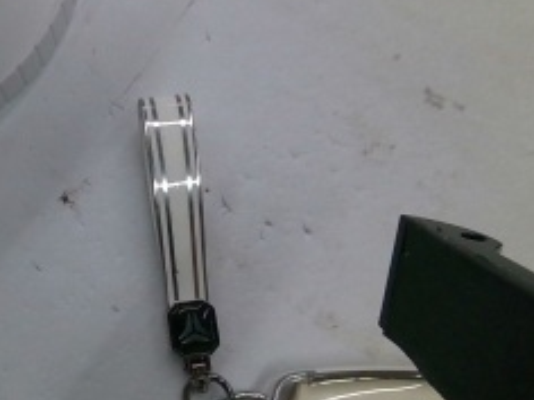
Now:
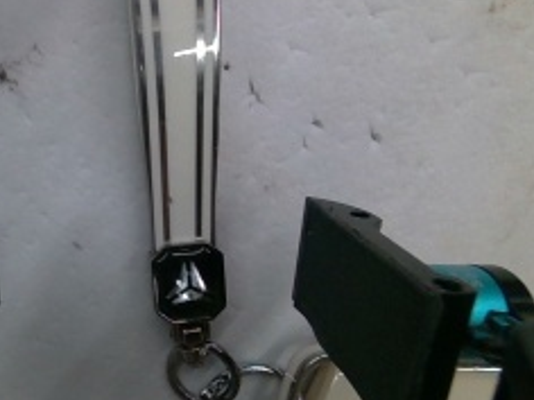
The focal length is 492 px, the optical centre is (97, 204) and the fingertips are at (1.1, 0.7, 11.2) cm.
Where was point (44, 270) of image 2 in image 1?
[93, 327]
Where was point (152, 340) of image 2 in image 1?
[172, 375]
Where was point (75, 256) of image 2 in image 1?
[114, 316]
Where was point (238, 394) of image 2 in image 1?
out of view
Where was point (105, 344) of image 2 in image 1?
[137, 380]
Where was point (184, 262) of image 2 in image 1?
[189, 313]
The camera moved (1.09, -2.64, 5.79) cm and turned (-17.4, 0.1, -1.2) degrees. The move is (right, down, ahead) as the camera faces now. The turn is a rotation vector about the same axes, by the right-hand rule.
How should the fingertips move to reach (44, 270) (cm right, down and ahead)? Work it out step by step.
Match in image 1: (93, 327)
Lens distortion: small
Without the rotation = (93, 327) rotated by (17.4, -0.1, 1.2) degrees = (91, 175)
Disparity in y = 175 - 270 = -95 px
Pixels from centre = 175 - 204 = -29 px
Depth = (focal length * move down - pixels from centre * move ahead) / disparity = (492 * (-2.64) - (-29) * 5.79) / (-95) = (-1298.88 - (-167.91)) / (-95) = -1130.97 / (-95) = 11.9 cm
Right of the camera = (x - centre x) * depth / focal length = (44 - 97) * 11.9 / 492 = -1.3 cm
Down from the camera = (y - centre y) * depth / focal length = (270 - 204) * 11.9 / 492 = 1.6 cm
From the fingertips = (right, down, depth) - fingertips = (-1.3, 1.6, 11.9) - (1.1, 0.7, 11.2) = (-2.4, 0.9, 0.7) cm
Between the fingers? maybe
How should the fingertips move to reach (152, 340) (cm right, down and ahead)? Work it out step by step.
Match in image 1: (172, 375)
Lens distortion: small
Without the rotation = (172, 375) rotated by (17.4, -0.1, 1.2) degrees = (165, 221)
Disparity in y = 221 - 340 = -119 px
Pixels from centre = 221 - 204 = 17 px
Depth = (focal length * move down - pixels from centre * move ahead) / disparity = (492 * (-2.64) - 17 * 5.79) / (-119) = (-1298.88 - 98.43) / (-119) = -1397.31 / (-119) = 11.7 cm
Right of the camera = (x - centre x) * depth / focal length = (152 - 97) * 11.7 / 492 = 1.3 cm
Down from the camera = (y - centre y) * depth / focal length = (340 - 204) * 11.7 / 492 = 3.2 cm
From the fingertips = (right, down, depth) - fingertips = (1.3, 3.2, 11.7) - (1.1, 0.7, 11.2) = (0.2, 2.5, 0.5) cm
Between the fingers? no
